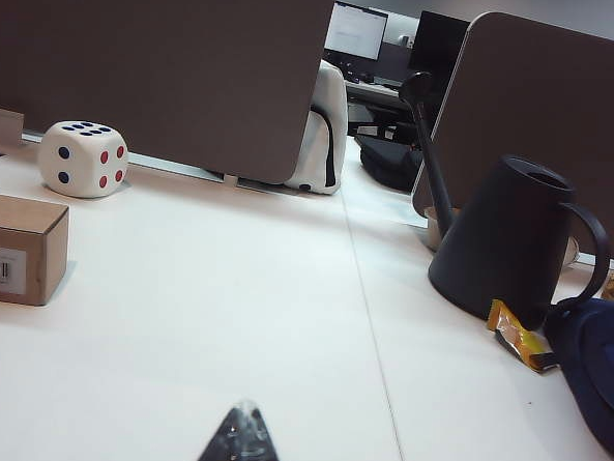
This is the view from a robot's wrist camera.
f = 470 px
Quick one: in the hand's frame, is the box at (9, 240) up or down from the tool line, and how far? 4.8 in down
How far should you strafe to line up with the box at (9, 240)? 8.4 in to the left
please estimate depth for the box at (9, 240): approx. 14.6 in
